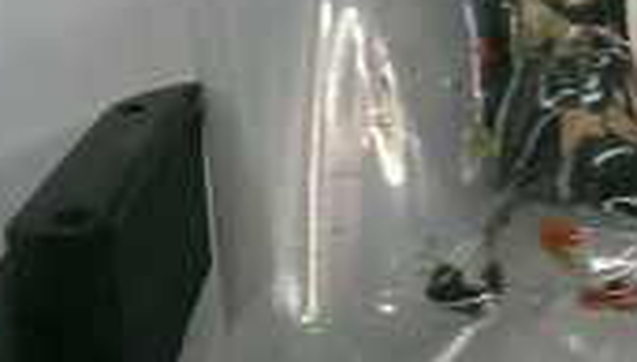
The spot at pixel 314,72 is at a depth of 0.111 m.
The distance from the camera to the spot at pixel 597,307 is 0.109 m.
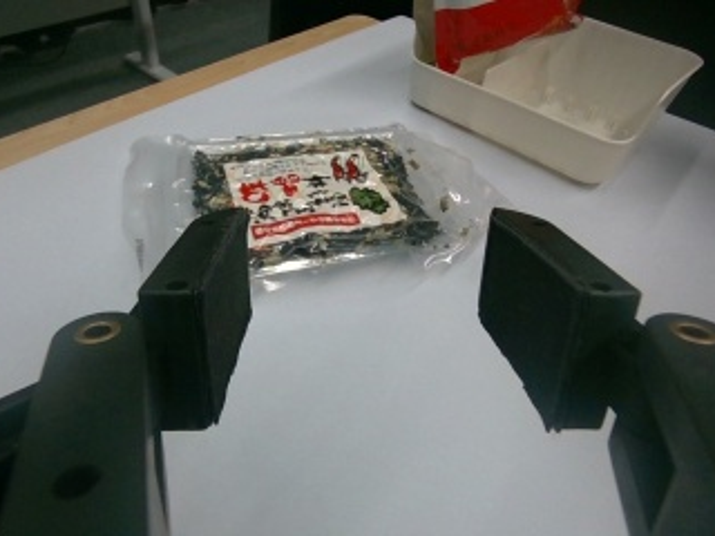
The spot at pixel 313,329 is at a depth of 0.302 m.
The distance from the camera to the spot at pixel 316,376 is 0.279 m.
